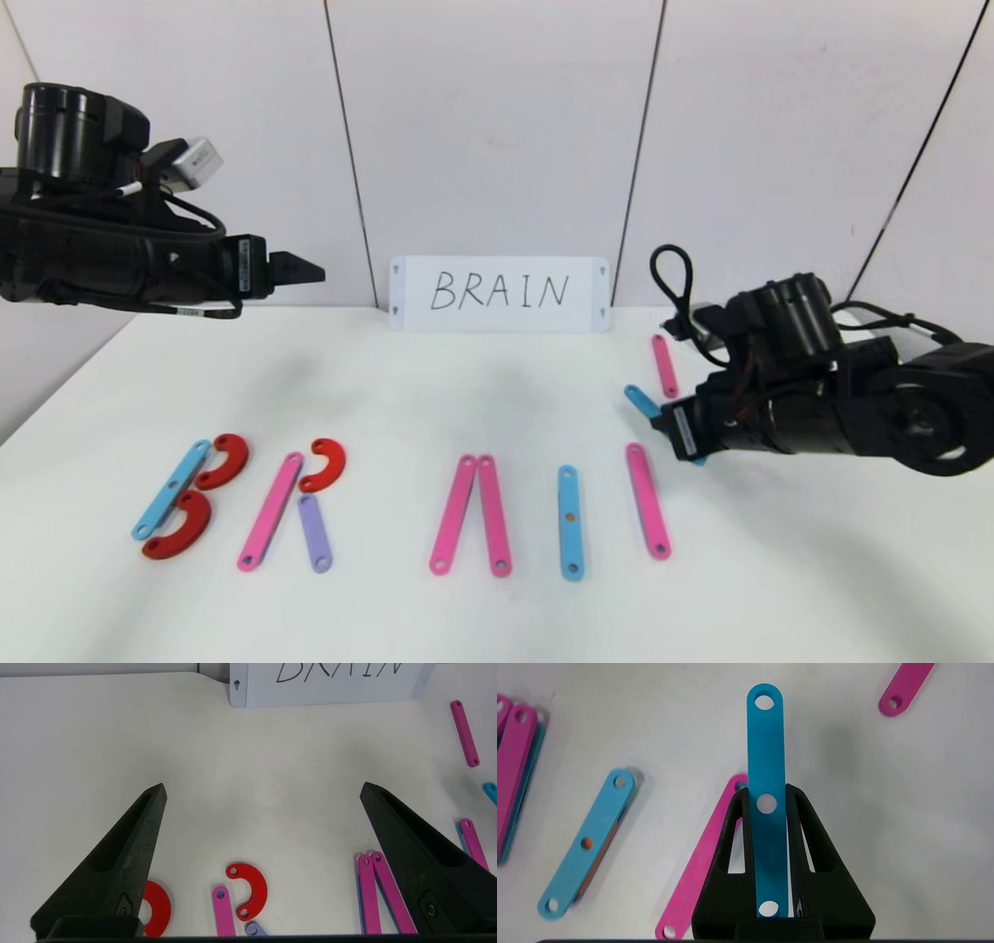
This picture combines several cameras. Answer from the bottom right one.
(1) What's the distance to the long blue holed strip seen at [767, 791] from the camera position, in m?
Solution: 0.129 m
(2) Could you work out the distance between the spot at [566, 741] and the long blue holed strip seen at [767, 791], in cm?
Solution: 16.9 cm
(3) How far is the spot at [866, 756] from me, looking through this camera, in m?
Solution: 0.181 m
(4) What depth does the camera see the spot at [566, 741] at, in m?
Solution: 0.194 m
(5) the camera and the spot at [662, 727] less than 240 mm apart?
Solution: yes
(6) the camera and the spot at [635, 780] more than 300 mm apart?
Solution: no
